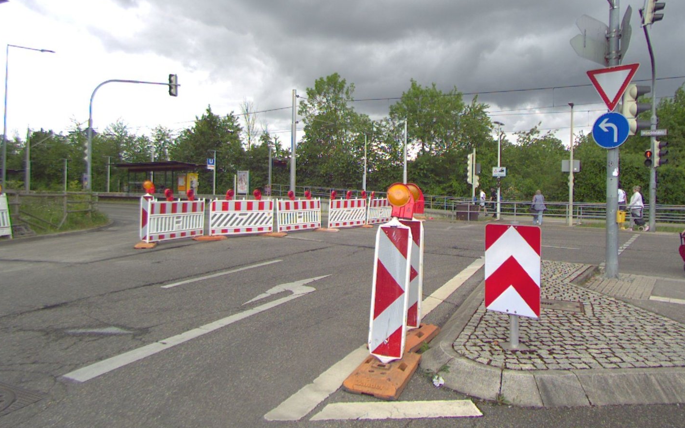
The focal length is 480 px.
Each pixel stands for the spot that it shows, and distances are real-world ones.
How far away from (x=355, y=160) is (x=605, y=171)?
2011 centimetres

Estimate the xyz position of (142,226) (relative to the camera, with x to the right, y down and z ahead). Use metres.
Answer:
(-4.76, 0.28, 11.41)

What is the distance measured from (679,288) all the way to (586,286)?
1.25 metres

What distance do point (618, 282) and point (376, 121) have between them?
36796mm

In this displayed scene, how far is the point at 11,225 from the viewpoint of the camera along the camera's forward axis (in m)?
12.2

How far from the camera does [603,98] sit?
803 cm

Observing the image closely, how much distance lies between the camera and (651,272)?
8372 millimetres

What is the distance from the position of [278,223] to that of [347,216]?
340 cm

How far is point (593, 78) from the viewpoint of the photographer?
8.13 meters

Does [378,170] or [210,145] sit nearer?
[378,170]

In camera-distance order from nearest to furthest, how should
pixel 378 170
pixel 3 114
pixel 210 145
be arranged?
pixel 3 114, pixel 378 170, pixel 210 145

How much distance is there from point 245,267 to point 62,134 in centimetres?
8482

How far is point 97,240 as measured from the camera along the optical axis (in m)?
11.6

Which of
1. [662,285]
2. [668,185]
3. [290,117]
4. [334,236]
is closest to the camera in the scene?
[662,285]

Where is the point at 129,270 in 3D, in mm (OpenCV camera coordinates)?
(-3490, 885, 7891)

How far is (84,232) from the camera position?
44.9 ft

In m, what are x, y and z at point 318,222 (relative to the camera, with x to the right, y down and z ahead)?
(-0.91, 0.31, 17.94)

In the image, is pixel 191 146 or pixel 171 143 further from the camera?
pixel 171 143

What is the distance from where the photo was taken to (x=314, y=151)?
47360 mm

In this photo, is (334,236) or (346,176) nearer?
(334,236)

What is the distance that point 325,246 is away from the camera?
37.5 ft

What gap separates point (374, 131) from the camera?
43128 mm

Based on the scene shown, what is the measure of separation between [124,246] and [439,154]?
3096cm
